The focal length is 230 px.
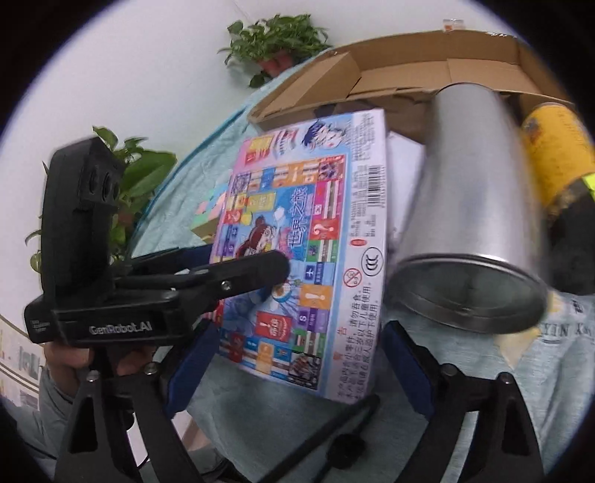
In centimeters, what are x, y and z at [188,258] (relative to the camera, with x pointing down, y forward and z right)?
(0.1, 17.6, -9.3)

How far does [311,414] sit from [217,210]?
192 mm

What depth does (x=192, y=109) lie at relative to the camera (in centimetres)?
70.6

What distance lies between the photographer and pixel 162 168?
40.8 cm

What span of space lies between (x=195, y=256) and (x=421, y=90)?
0.767 ft

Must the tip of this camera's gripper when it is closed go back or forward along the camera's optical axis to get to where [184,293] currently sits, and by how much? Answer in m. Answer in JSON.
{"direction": "back", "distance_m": 0.039}

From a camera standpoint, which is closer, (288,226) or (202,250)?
(288,226)

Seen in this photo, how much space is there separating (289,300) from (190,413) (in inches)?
5.91

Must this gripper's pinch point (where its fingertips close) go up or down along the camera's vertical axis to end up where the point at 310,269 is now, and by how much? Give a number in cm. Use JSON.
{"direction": "up", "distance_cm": 3.0}

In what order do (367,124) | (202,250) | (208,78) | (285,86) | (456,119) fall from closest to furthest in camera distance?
(456,119) < (367,124) < (202,250) < (285,86) < (208,78)

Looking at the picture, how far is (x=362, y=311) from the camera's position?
0.361 feet

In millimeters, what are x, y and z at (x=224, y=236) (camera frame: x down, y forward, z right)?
(-16, 167, -58)

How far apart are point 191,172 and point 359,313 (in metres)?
0.50

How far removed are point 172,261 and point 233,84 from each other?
103.0cm

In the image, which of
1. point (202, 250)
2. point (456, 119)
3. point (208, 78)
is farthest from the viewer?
point (208, 78)

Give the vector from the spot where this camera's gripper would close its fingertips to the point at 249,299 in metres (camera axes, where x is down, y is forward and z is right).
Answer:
(-0.010, 0.013, -0.034)

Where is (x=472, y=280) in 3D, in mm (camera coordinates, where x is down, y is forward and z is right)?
(10, 78, 73)

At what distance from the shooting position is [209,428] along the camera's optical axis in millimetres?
139

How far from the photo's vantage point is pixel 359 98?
0.559ft

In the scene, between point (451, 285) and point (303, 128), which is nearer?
point (451, 285)

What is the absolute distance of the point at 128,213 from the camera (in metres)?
0.38

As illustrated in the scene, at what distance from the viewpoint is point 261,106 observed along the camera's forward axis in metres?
0.30

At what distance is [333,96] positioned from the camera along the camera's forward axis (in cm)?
29.9

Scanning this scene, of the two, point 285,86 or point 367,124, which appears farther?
point 285,86

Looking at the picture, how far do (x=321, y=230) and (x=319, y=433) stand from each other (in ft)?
0.41

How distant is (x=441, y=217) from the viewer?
8.1 cm

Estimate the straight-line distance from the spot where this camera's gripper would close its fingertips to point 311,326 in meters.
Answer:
0.01
